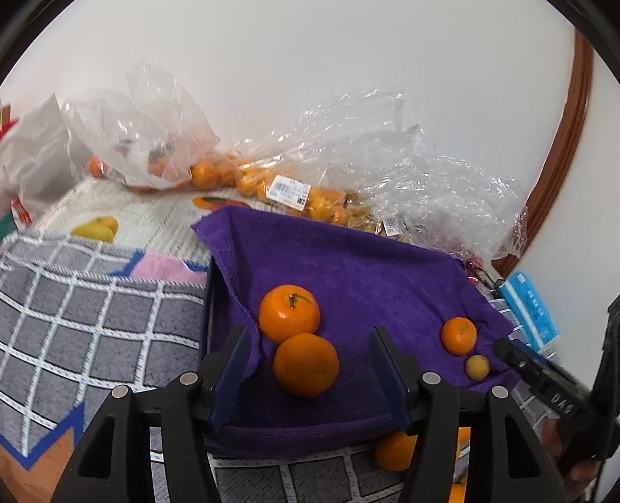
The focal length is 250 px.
| depth of the orange at (306, 364) | 0.126 meters |
| range to pixel (252, 458) | 0.096 meters |
| camera depth of pixel (249, 231) | 0.233 meters |
| foreground pick, pixel (373, 406) vs the purple towel at (355, 277) | Pixel (373, 406) |
| pixel (391, 126) camera range | 0.318 meters |
